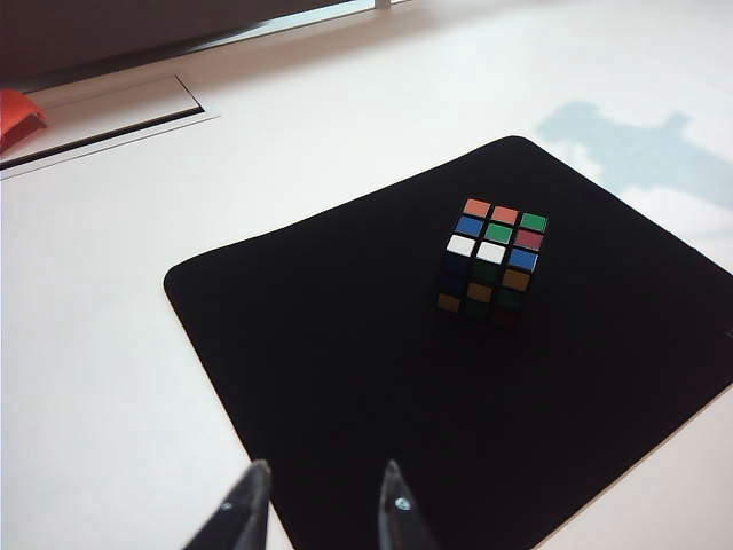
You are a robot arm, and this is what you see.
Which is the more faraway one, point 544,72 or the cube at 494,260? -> point 544,72
